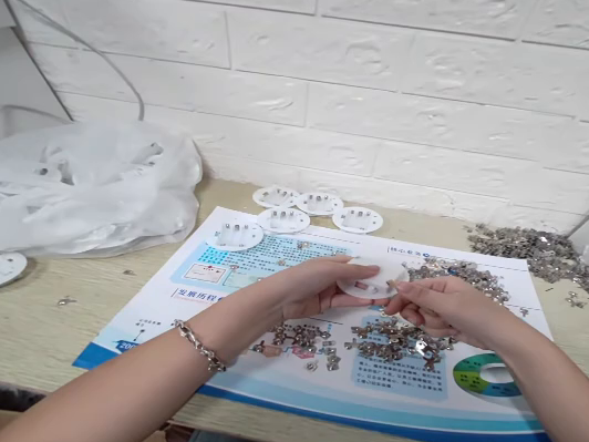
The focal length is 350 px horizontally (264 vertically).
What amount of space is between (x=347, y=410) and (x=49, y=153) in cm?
51.1

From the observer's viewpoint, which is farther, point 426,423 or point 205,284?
point 205,284

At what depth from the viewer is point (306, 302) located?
1.002ft

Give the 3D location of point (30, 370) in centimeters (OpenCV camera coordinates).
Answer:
(-22.0, 16.7, 30.5)

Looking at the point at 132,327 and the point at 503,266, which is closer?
the point at 132,327

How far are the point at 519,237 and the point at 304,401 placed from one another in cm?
42.1

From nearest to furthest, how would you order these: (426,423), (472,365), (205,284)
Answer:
(426,423) → (472,365) → (205,284)

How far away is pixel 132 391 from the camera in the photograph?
233 millimetres

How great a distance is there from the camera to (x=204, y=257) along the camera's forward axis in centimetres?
41.9

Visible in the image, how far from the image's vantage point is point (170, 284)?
383 mm

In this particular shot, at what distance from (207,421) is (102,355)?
11.9 cm

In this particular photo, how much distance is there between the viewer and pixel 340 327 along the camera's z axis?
0.34 metres

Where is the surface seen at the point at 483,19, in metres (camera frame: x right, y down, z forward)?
(0.178, -0.248, 0.332)

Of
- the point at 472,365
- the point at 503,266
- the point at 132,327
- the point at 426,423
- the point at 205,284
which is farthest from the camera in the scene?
the point at 503,266

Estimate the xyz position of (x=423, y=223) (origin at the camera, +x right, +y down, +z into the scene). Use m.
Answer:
(0.196, 0.007, 0.517)

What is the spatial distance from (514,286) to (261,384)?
32.6cm

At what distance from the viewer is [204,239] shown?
443 millimetres

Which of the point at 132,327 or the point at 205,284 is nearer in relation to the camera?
the point at 132,327

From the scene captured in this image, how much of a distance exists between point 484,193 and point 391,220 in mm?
139

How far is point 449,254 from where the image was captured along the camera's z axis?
1.472 ft

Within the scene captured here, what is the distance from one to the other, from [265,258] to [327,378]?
190mm

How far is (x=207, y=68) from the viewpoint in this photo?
0.45 m

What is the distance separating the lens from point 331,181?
1.783ft
